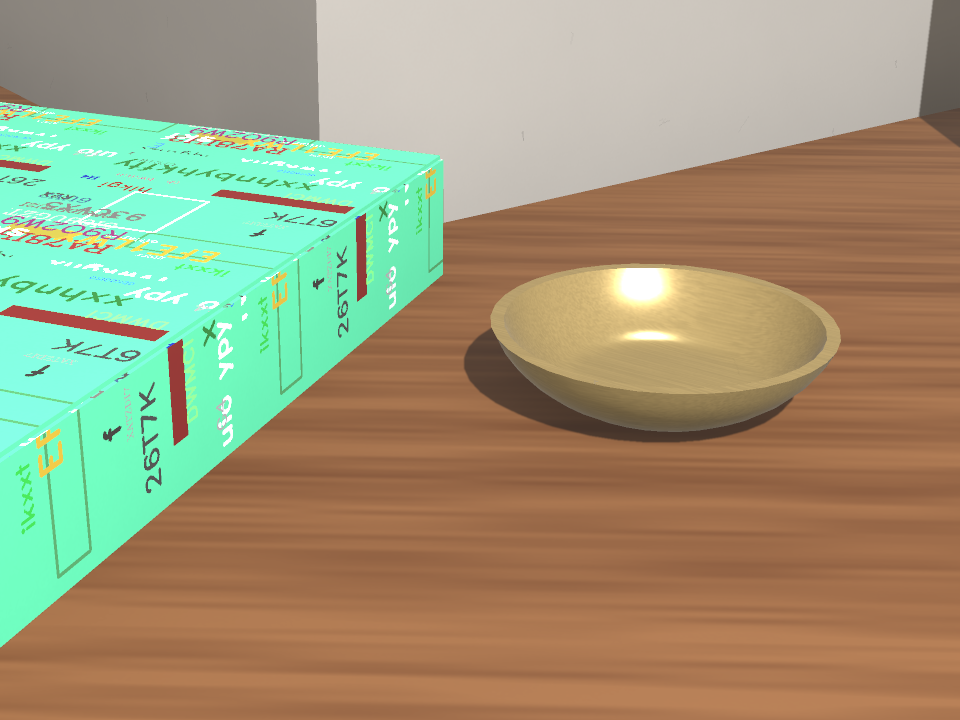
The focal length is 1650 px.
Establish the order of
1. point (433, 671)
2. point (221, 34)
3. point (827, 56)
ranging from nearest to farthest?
point (433, 671) < point (221, 34) < point (827, 56)

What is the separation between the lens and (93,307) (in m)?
0.331

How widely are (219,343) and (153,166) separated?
0.343 ft

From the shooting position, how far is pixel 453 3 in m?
0.466

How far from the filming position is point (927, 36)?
60.0 cm

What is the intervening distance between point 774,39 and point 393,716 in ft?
1.153

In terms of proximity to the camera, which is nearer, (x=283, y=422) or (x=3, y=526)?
(x=3, y=526)

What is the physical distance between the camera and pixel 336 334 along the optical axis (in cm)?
38.8

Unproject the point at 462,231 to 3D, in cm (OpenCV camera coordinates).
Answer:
(-0.5, -3.8, 48.3)

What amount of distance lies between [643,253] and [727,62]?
10.6 centimetres

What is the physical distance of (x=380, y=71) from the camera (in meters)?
0.458

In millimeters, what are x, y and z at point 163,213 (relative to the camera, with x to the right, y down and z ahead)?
(-75, -35, 388)

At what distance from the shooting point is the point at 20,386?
0.295 meters

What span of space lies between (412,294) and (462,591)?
146mm

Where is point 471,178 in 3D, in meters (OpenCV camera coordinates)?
(-0.003, -0.054, 0.491)

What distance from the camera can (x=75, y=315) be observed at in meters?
0.327

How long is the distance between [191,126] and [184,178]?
0.164ft

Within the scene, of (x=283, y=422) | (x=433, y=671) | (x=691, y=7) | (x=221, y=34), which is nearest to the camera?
(x=433, y=671)

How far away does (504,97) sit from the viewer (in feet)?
1.602

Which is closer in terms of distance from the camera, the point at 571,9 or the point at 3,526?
the point at 3,526

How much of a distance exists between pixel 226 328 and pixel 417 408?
0.053 m

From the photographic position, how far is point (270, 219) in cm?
38.5

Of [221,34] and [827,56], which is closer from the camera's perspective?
[221,34]
